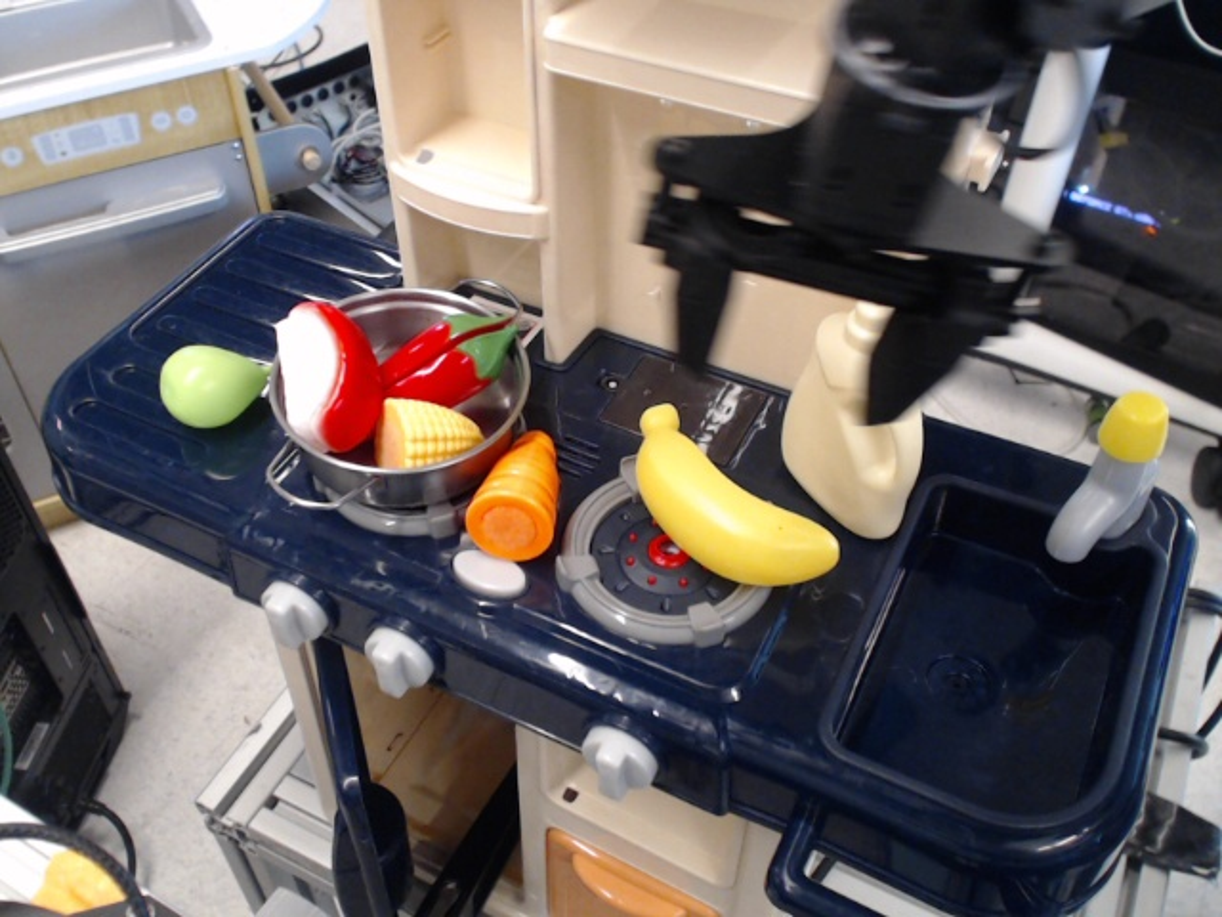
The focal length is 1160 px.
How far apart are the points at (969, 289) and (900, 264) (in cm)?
1.9
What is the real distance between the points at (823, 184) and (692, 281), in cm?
4.4
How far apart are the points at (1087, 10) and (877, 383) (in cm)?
12.2
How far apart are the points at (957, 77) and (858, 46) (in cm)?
2.1
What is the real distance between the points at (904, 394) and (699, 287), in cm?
6.4
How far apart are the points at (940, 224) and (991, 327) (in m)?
0.034
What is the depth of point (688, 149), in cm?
28.1
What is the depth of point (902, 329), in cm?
31.2
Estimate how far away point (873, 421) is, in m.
0.324
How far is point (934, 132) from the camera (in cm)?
24.8
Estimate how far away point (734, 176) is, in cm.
27.8
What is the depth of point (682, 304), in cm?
30.1
